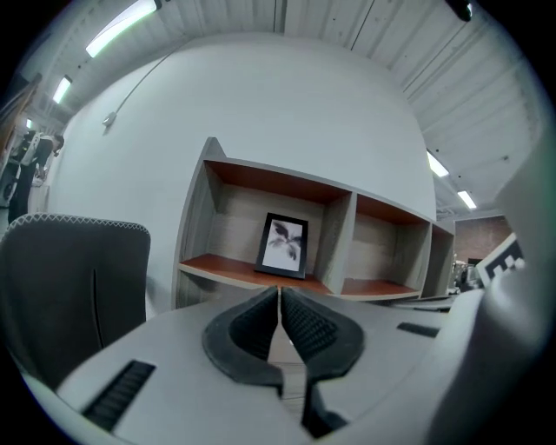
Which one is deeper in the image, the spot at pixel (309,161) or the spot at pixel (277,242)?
spot at pixel (309,161)
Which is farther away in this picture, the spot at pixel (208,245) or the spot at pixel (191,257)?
spot at pixel (208,245)
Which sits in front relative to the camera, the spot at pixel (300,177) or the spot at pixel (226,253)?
spot at pixel (300,177)
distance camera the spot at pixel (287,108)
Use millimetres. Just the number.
397
